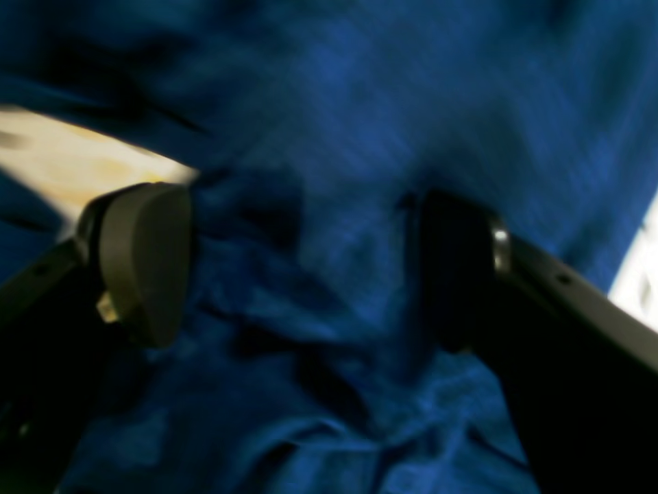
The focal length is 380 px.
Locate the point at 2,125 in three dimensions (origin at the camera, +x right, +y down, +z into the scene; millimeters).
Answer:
(-110, -41, 118)

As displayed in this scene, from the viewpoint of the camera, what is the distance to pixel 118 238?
71 millimetres

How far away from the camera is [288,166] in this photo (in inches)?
4.06

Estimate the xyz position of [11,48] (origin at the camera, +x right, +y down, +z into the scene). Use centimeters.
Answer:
(-8.8, -5.5, 9.6)

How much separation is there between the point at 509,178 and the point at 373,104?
46 mm

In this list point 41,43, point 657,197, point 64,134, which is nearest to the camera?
point 41,43

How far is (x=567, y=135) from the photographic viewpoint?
11.4cm

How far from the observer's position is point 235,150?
104 millimetres

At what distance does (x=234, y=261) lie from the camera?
0.11 meters

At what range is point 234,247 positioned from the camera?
0.11 m

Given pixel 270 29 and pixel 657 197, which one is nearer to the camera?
pixel 270 29

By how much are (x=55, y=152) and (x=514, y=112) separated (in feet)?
0.49

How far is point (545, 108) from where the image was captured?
0.11 m

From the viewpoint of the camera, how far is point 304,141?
103mm

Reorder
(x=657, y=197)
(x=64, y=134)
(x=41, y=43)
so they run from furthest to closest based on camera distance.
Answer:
(x=657, y=197) → (x=64, y=134) → (x=41, y=43)

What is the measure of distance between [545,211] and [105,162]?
0.14 metres

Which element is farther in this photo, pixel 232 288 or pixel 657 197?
pixel 657 197

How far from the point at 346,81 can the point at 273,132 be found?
24 mm

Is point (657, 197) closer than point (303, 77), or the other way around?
point (303, 77)

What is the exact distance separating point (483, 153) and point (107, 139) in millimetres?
117

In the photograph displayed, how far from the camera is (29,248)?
111 mm

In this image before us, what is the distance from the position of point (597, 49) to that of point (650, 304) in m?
0.12

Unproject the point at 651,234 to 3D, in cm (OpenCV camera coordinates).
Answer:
(12.8, -0.5, 15.8)
